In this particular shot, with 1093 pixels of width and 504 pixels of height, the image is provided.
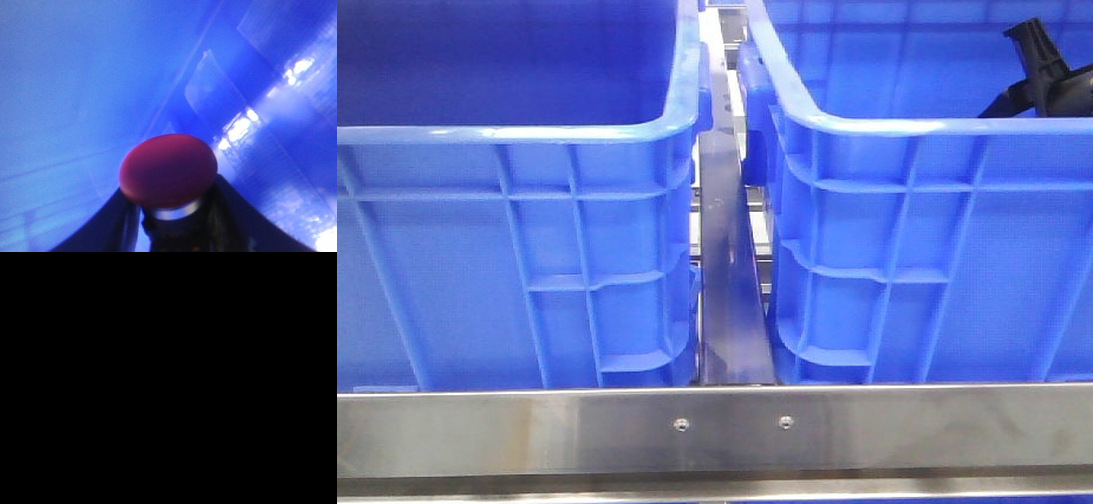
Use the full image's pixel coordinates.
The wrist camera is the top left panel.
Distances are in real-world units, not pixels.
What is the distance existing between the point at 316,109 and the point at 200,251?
68 millimetres

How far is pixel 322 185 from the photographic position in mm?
112

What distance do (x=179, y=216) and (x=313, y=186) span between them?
6.2cm

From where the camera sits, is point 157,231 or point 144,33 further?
point 144,33

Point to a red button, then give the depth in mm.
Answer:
[169, 170], 92 mm

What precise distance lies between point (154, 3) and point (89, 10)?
0.026 meters

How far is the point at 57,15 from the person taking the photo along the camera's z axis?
0.094m

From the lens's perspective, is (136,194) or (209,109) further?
(209,109)

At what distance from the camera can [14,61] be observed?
101 millimetres

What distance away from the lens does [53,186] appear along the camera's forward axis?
0.655 ft

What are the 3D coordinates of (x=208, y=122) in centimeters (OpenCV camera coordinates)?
(2.2, -0.2, 15.2)

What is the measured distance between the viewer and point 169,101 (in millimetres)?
171

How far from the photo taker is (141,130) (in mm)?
192

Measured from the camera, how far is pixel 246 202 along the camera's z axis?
87 millimetres

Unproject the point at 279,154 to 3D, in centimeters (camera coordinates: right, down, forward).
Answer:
(4.9, 1.3, 12.2)

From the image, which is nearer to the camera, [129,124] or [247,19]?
[247,19]

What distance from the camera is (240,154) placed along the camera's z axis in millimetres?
139

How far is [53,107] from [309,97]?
112 mm
